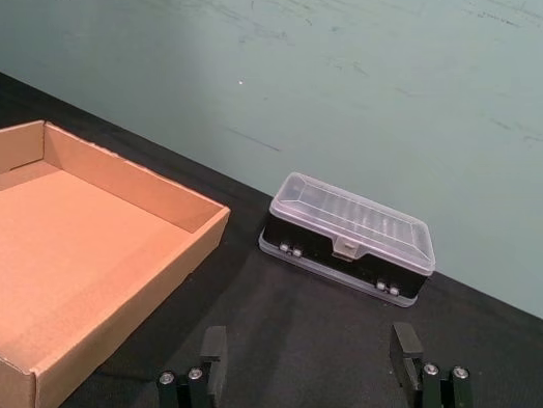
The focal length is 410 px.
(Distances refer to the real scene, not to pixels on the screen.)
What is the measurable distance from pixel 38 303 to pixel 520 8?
0.652 metres

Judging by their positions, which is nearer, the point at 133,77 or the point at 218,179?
the point at 218,179

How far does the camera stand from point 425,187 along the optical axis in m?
0.679

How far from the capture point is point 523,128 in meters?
0.593

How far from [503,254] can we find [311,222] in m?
0.480

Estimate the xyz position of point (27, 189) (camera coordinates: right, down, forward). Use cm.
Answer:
(-20.8, -1.2, 34.9)

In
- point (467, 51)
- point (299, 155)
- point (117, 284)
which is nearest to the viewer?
point (117, 284)

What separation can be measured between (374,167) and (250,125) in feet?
0.776

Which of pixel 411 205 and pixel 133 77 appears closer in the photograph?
pixel 411 205

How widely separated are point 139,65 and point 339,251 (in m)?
0.609

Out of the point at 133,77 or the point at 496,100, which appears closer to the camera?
the point at 496,100

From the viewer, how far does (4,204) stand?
0.325m

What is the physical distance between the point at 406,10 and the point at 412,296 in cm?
43.8

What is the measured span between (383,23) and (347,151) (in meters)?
0.208

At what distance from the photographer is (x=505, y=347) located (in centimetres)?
37.7

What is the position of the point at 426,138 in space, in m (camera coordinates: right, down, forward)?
(0.249, -0.105, 0.649)

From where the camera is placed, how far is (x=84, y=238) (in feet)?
1.049

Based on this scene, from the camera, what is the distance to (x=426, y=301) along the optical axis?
0.397 meters

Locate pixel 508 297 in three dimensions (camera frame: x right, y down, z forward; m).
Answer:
(0.411, 0.162, 0.698)

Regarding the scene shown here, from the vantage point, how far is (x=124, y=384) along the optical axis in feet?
0.753

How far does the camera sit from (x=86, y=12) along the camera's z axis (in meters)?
0.783

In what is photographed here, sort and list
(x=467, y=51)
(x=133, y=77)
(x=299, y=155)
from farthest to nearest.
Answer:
(x=133, y=77) > (x=299, y=155) > (x=467, y=51)

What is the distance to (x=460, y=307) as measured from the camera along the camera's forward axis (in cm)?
40.6
